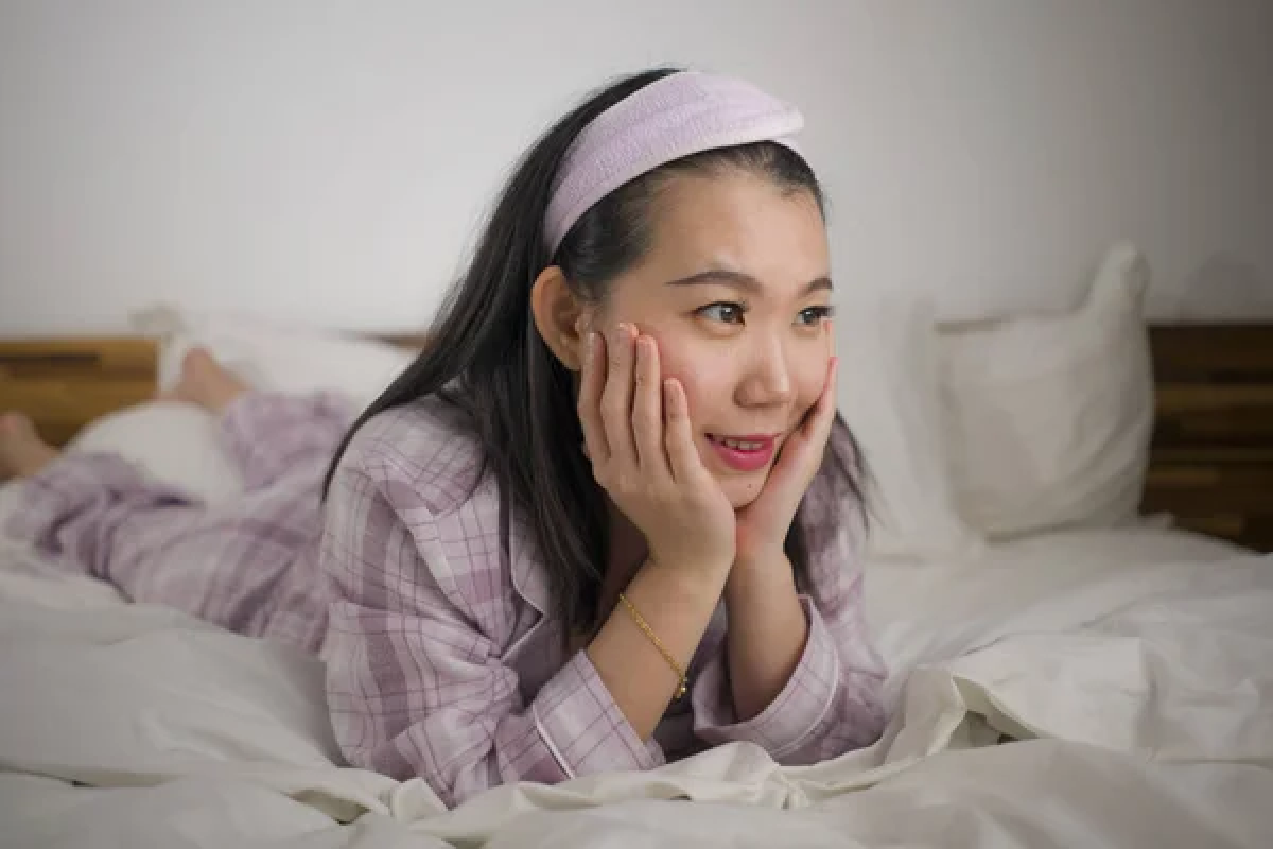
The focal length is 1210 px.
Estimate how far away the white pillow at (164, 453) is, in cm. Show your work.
Opposite edges: (84, 428), (241, 489)
True size: about 22.8 cm
Apparent size = sqrt((241 - 84)^2 + (489 - 428)^2) = 168 px
Depth = focal length * true size / apparent size = 1210 * 22.8 / 168 = 164.2 cm
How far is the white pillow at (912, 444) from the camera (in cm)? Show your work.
Opposite edges: (877, 299), (930, 561)
True size: about 37.3 cm
Apparent size = sqrt((930 - 877)^2 + (561 - 299)^2) = 267 px
Depth = focal length * true size / apparent size = 1210 * 37.3 / 267 = 169.0 cm
